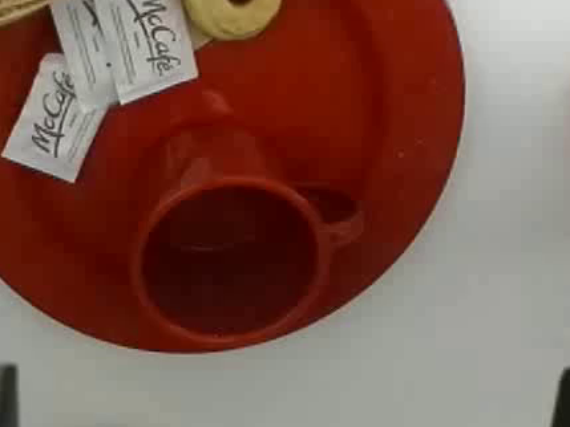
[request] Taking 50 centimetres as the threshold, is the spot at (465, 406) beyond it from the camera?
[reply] Yes
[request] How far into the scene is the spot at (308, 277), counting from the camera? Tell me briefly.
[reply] Roughly 46.4 centimetres.
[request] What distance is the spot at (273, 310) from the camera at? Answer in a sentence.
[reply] The depth is 47.3 centimetres.
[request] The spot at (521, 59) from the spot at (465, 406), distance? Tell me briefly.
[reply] About 21.5 centimetres, straight-line.
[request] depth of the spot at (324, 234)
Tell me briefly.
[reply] Looks like 44.9 centimetres.
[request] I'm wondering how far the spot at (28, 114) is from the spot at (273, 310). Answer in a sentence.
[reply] That's roughly 15.4 centimetres.
